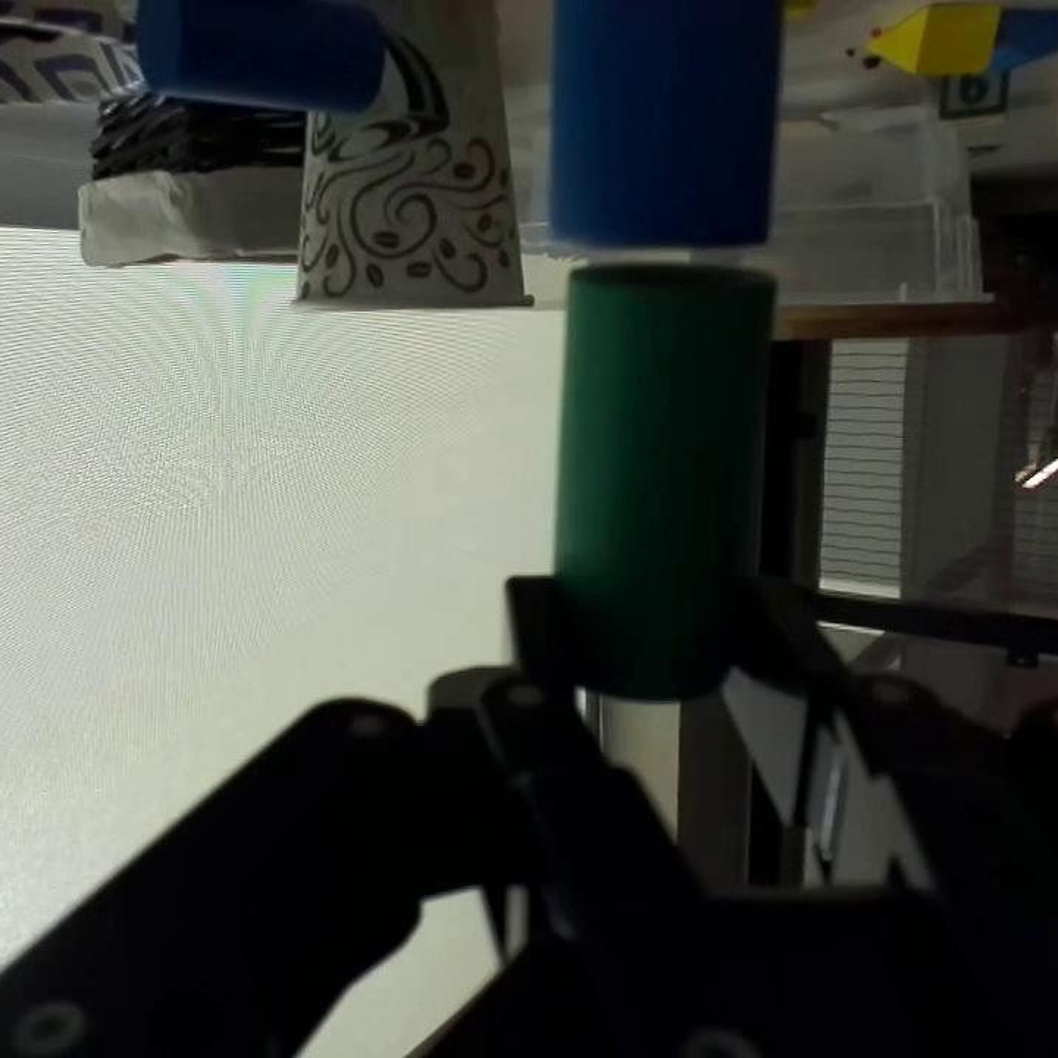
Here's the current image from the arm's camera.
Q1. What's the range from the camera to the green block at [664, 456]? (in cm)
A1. The depth is 14.2 centimeters.

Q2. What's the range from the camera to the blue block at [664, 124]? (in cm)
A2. The depth is 13.3 centimeters.

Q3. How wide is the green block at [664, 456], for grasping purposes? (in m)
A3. Probably around 0.028 meters.

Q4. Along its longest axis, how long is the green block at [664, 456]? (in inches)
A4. Maybe 2.3 inches.

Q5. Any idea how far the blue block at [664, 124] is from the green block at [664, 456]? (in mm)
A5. Looks like 41 millimeters.

